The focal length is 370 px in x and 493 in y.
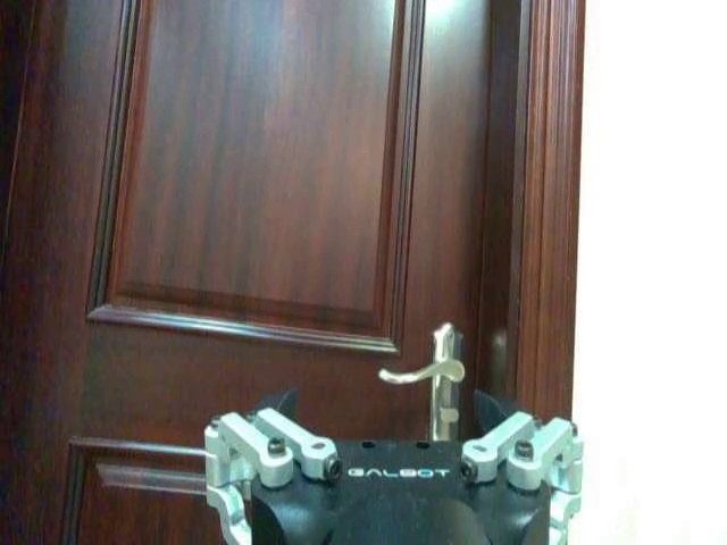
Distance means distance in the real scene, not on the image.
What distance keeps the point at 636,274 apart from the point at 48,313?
802 mm

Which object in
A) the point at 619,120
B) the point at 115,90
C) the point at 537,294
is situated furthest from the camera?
the point at 115,90

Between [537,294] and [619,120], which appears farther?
[619,120]

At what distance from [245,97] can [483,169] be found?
0.375m

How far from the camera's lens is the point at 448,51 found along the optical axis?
1.934 feet

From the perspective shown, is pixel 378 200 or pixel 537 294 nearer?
pixel 537 294

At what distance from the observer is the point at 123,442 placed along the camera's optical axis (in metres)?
0.510

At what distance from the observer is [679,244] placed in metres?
0.488

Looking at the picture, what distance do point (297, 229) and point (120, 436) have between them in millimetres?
327

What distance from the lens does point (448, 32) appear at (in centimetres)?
59.1

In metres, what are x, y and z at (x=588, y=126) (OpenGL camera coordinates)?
(0.295, 0.147, -0.491)

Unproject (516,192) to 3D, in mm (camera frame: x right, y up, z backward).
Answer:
(193, 80, -482)

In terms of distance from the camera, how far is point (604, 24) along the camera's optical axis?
19.83 inches

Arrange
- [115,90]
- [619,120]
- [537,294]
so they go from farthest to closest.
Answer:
[115,90]
[619,120]
[537,294]

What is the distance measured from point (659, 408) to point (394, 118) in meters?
0.468

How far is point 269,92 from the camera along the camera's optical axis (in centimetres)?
56.6

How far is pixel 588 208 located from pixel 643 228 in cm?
7.8

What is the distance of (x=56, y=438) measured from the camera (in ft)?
1.656

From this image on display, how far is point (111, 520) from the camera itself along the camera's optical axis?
50.4 cm

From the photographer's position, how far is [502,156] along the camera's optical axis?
526mm

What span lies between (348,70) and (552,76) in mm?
292

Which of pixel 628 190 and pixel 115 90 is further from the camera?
pixel 115 90

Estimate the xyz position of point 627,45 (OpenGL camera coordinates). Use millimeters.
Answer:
(356, 234, -504)
